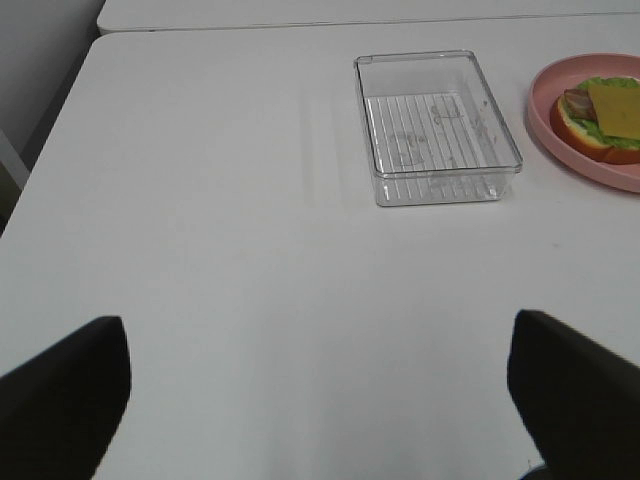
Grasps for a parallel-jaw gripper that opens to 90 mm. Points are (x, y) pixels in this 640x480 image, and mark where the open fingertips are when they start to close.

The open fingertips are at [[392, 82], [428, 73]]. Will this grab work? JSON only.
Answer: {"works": false, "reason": "too_narrow"}

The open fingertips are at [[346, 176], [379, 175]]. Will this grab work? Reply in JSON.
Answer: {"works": false, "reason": "off_balance"}

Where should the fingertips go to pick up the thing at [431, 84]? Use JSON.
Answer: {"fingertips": [[343, 155], [388, 139]]}

